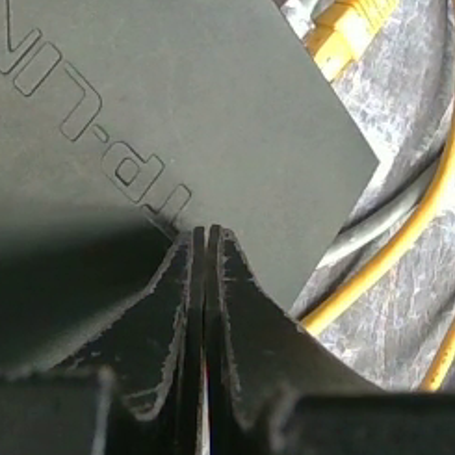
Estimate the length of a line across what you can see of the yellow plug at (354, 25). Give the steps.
Physical size ~ 1.3 cm
Edge pixels: (334, 4), (370, 41)
Size in pixels = sqrt((370 - 334)**2 + (41 - 4)**2) = 52 px
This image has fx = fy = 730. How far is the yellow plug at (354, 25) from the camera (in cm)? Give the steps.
Depth = focal length * physical size / size in pixels = 730 * 1.3 / 52 = 18.2 cm
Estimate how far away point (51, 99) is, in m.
0.125
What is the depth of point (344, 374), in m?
0.082
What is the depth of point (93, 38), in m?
0.128
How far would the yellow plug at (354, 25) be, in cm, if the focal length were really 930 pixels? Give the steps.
Depth = focal length * physical size / size in pixels = 930 * 1.3 / 52 = 23.2 cm
